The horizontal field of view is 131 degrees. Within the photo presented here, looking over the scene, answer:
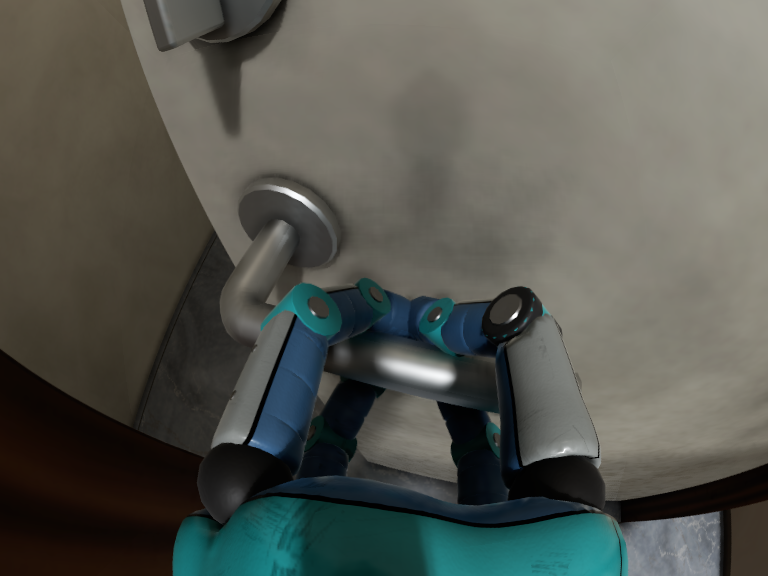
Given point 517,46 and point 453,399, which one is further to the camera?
point 453,399

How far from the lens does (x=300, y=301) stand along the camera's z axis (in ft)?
0.240

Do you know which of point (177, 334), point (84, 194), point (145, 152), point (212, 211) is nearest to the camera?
point (212, 211)

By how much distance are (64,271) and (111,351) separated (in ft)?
1.187

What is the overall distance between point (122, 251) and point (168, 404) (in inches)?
24.39

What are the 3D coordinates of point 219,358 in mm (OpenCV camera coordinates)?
(-651, 279, 1201)

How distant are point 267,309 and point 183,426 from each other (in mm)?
1269

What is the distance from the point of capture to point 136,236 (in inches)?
42.11

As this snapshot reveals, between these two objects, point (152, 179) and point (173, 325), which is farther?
point (173, 325)

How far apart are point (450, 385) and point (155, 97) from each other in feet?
0.540

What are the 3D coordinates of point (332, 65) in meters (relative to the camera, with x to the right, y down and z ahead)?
(-0.016, -0.068, 0.086)

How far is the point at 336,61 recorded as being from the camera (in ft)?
0.278

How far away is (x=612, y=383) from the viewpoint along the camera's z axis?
185 millimetres

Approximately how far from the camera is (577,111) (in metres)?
0.075

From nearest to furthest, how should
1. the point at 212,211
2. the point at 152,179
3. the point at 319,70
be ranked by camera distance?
1. the point at 319,70
2. the point at 212,211
3. the point at 152,179

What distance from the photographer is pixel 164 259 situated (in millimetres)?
1259

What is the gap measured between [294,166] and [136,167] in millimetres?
1362

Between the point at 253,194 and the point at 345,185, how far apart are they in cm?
4.1

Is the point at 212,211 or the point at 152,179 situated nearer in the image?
the point at 212,211

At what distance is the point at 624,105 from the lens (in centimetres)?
6.7

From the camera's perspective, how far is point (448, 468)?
2.141 feet

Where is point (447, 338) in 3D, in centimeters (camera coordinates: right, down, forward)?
(1.7, 1.4, 9.0)

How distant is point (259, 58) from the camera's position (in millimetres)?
88
